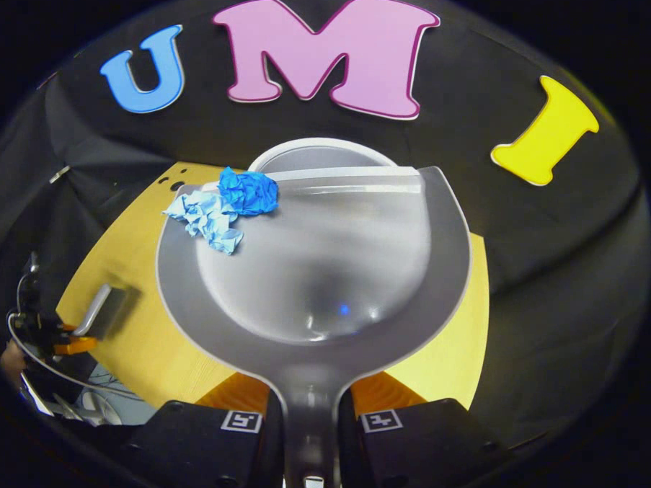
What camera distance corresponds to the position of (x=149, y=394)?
0.263 m

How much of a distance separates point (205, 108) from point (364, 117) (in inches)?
12.88

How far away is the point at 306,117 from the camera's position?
0.356 meters

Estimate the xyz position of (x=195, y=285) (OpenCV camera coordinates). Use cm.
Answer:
(-9.6, 3.4, 14.9)

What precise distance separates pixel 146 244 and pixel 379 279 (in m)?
0.595

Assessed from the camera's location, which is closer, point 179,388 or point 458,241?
point 458,241

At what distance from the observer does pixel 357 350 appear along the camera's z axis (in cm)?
12.1

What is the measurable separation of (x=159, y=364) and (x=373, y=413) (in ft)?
1.573

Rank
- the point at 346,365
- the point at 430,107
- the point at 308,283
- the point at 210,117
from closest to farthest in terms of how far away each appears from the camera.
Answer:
the point at 346,365 < the point at 308,283 < the point at 430,107 < the point at 210,117

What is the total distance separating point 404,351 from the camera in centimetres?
10.4

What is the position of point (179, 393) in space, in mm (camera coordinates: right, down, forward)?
(-276, 325, 284)

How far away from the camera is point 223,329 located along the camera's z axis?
131mm

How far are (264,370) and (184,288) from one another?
8.7cm

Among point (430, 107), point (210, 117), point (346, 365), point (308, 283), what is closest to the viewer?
point (346, 365)

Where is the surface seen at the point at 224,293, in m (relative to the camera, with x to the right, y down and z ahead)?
(-0.075, 0.042, 0.157)

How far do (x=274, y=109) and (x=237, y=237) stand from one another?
32.7 centimetres

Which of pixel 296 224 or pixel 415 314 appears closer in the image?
pixel 415 314

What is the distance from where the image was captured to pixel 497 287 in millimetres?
480

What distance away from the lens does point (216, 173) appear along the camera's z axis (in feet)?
2.085

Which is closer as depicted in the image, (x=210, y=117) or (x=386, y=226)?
(x=386, y=226)

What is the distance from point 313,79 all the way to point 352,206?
0.273 meters

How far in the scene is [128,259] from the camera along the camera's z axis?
0.441 meters

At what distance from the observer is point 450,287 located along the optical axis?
0.393 feet
